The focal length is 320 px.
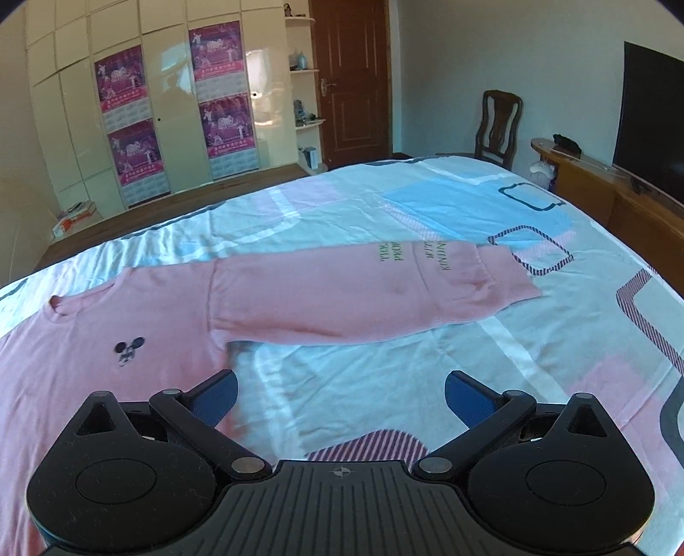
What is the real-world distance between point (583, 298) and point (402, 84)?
11.330 ft

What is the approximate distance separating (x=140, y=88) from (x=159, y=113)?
0.930 ft

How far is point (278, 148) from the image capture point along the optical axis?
2.44m

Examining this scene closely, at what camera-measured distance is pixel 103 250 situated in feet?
1.71

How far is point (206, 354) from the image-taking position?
29.4cm

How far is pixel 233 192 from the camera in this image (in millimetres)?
1683

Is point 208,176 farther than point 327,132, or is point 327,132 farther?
point 327,132

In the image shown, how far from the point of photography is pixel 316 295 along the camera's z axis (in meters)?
0.36

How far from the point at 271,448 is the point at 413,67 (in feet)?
11.52

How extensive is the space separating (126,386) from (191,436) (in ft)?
0.94

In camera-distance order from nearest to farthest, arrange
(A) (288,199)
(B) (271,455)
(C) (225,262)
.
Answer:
(B) (271,455)
(C) (225,262)
(A) (288,199)

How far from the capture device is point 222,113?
2.07 meters

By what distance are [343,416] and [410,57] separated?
352.0 cm

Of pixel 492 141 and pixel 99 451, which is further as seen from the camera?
pixel 492 141

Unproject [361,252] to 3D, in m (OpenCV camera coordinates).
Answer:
(0.026, -0.059, 0.427)

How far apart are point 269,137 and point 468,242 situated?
241.9 cm

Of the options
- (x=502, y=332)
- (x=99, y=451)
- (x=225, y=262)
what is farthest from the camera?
(x=225, y=262)

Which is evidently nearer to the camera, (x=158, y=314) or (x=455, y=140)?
(x=158, y=314)

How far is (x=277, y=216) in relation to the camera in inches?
21.29

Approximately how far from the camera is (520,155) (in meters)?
1.93

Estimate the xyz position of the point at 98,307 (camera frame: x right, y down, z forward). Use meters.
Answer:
(-0.365, 0.016, 0.375)

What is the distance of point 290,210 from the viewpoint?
0.55 m

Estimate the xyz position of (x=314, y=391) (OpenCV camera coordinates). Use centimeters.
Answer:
(-2.5, 8.4, 27.2)
